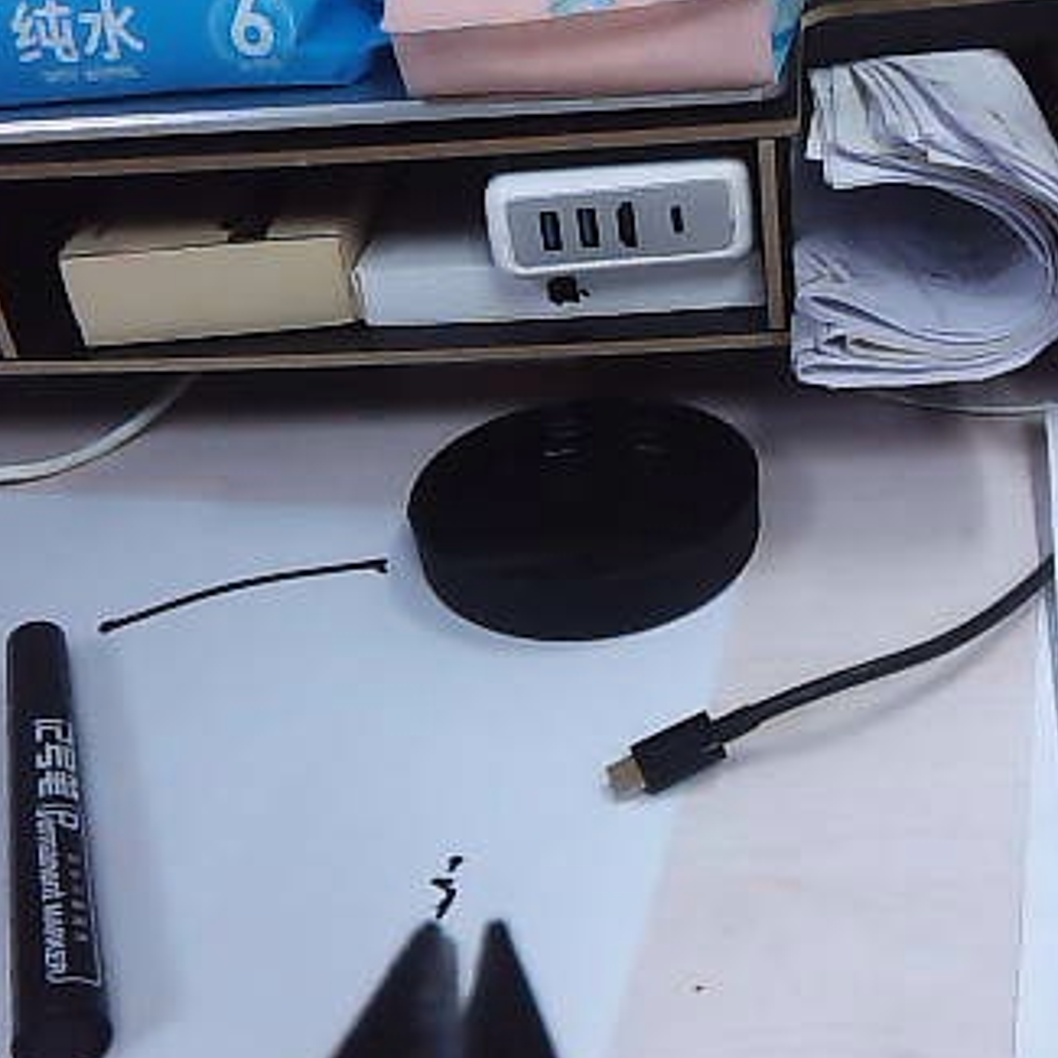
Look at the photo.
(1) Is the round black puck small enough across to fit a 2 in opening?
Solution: no
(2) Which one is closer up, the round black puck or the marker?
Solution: marker
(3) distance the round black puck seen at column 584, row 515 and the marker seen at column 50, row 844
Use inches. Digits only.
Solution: 6.4
